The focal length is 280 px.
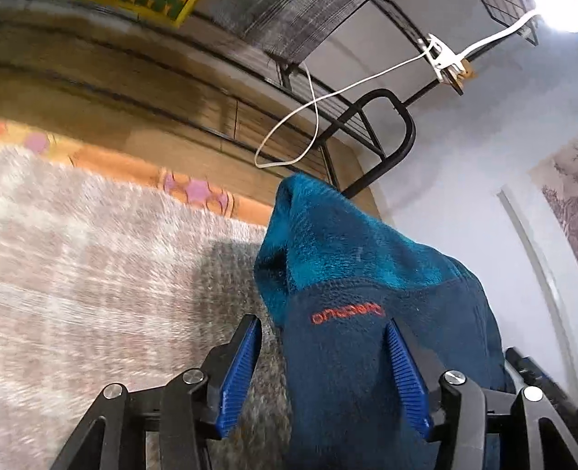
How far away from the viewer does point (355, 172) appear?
1301 millimetres

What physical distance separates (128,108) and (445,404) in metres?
0.835

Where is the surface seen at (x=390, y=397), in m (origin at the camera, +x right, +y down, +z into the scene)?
(0.036, 0.060, 0.087)

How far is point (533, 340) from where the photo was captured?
583 mm

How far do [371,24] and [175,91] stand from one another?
2.487 feet

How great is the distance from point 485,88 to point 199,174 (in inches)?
49.95

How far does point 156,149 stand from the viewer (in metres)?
0.634

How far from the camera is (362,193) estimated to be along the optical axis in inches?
50.21

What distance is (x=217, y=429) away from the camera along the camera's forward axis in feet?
0.196

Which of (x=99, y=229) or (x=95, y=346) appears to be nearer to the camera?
(x=95, y=346)

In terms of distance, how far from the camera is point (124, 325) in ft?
0.348

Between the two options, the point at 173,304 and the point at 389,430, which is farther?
the point at 173,304

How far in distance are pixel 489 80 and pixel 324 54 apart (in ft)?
2.593

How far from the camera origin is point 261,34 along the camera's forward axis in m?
0.373

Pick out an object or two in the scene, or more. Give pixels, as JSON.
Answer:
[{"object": "bright lamp", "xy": [559, 0]}, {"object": "pale shaggy rug", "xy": [66, 254]}, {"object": "fleece garment", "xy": [364, 309]}]

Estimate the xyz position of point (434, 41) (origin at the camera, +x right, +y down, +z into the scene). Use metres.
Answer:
(0.309, -0.446, 0.465)

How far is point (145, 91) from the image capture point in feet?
2.245

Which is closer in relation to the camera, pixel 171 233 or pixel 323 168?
pixel 171 233
